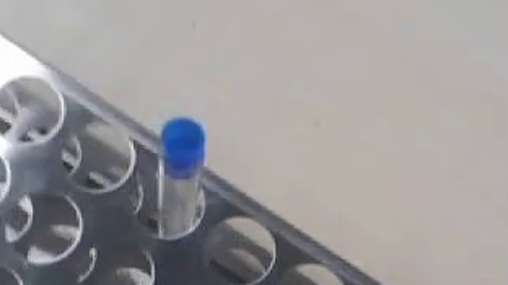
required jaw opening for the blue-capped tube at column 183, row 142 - 0.012 meters
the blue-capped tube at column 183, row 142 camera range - 0.214 meters
